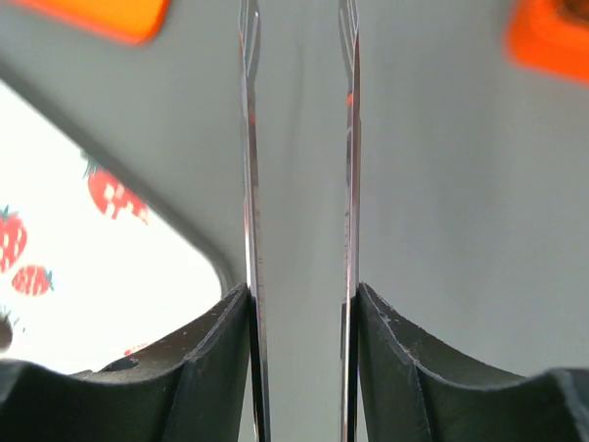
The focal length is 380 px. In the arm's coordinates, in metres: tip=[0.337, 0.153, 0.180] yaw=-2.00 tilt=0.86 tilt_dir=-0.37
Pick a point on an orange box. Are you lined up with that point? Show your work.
Orange box: at (131, 22)
Going straight down, the gripper lands at: (319, 260)
Error right in the image ≈ -0.155 m
Error up in the image ≈ 0.194 m
Image right, in the arm's axes = (cos(yaw), sin(yaw)) = (cos(-2.00), sin(-2.00)) = (-0.416, -0.909)
Image up, in the arm's axes = (-sin(yaw), cos(yaw)) = (0.909, -0.416)
Move = error right × image right + error up × image up = -0.155 × (-0.416, -0.909) + 0.194 × (0.909, -0.416) = (0.241, 0.060) m
New position = tip + move = (0.337, 0.153) + (0.241, 0.060) = (0.578, 0.213) m
Distance to move = √(0.241² + 0.060²) = 0.248 m
Lined up (within 0.02 m)? 0.248 ≥ 0.02, so no
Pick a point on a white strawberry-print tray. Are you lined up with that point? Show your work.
White strawberry-print tray: at (99, 278)
Going straight down, the gripper lands at: (319, 260)
Error right in the image ≈ -0.189 m
Error up in the image ≈ -0.018 m
Image right, in the arm's axes = (cos(yaw), sin(yaw)) = (cos(-2.00), sin(-2.00)) = (-0.416, -0.909)
Image up, in the arm's axes = (-sin(yaw), cos(yaw)) = (0.909, -0.416)
Move = error right × image right + error up × image up = -0.189 × (-0.416, -0.909) + (-0.018) × (0.909, -0.416) = (0.062, 0.179) m
New position = tip + move = (0.337, 0.153) + (0.062, 0.179) = (0.399, 0.332) m
Distance to move = √(0.062² + 0.179²) = 0.189 m
Lined up (within 0.02 m)? 0.189 ≥ 0.02, so no
